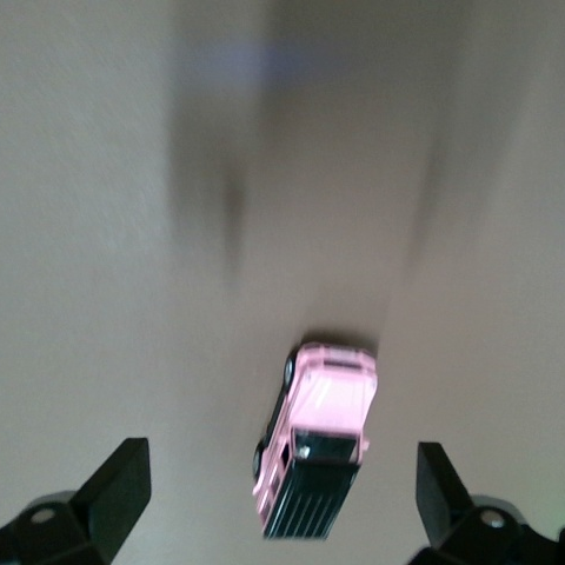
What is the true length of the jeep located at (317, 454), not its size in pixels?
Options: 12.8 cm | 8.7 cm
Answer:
12.8 cm
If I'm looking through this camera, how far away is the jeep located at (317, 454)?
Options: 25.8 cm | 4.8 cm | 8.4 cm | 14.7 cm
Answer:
25.8 cm
